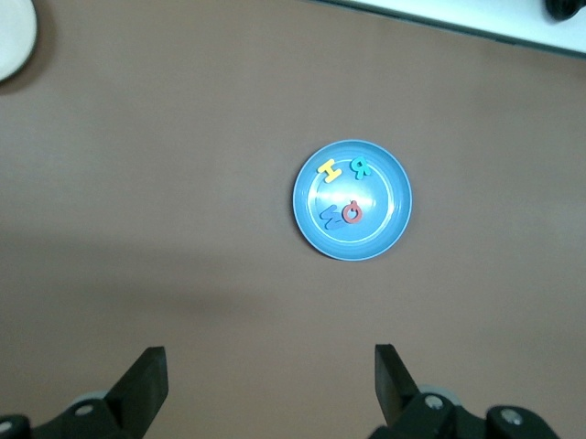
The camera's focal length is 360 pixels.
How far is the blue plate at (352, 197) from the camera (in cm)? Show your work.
Physical size ≈ 19.6 cm
Edges: (352, 140), (352, 260)
Size in the image = 260 − 140 = 120 px
Distance from the camera = focal length × physical size ÷ size in the image = 360 × 19.6 ÷ 120 = 58.8 cm
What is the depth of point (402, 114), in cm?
60.5
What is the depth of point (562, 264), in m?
0.635
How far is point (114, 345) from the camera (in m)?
0.564
